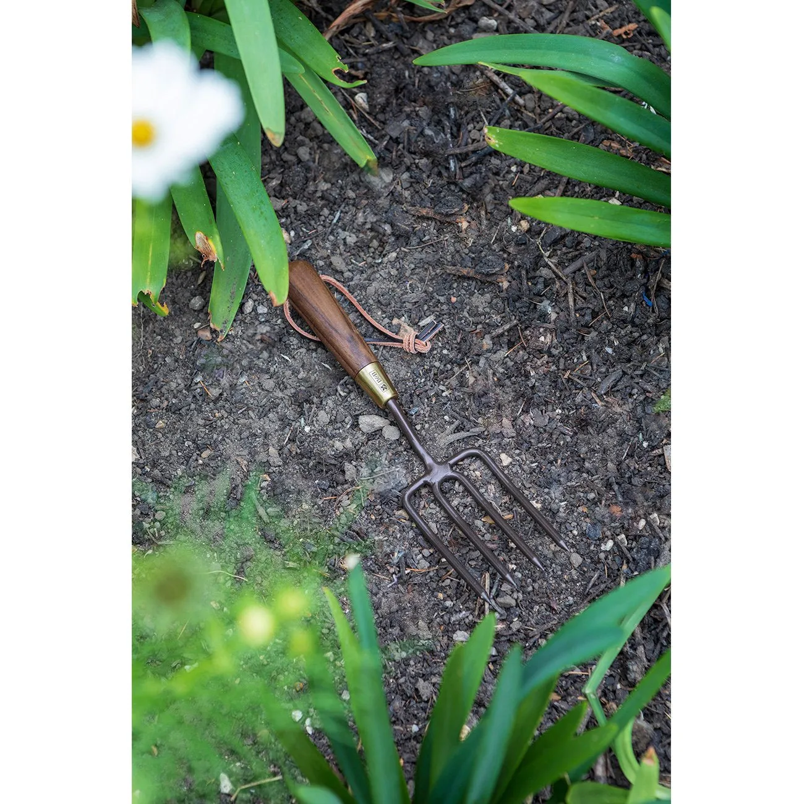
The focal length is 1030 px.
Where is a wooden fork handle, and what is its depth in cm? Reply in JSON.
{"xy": [337, 330], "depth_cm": 76.4}
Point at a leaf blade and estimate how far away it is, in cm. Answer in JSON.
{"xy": [563, 58], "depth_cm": 68.4}
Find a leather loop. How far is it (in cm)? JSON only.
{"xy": [398, 341], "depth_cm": 79.3}
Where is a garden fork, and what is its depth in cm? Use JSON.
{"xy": [388, 399], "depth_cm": 76.5}
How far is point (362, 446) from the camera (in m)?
0.783
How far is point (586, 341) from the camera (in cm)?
79.0
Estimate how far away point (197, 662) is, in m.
0.743
